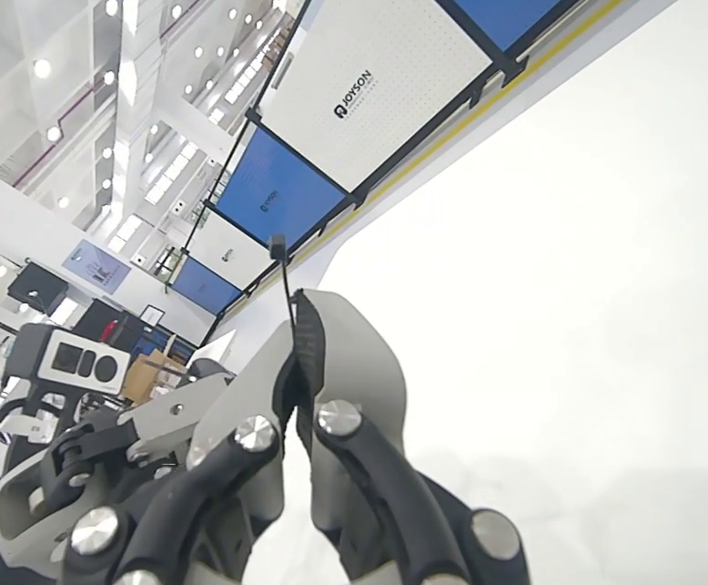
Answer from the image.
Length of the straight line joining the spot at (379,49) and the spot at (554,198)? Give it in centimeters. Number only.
251
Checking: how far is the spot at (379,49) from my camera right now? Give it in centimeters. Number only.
249
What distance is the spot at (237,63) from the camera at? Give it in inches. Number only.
295
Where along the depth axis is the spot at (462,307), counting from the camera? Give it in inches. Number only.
14
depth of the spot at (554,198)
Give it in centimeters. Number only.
34
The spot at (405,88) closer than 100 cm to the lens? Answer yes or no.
No.
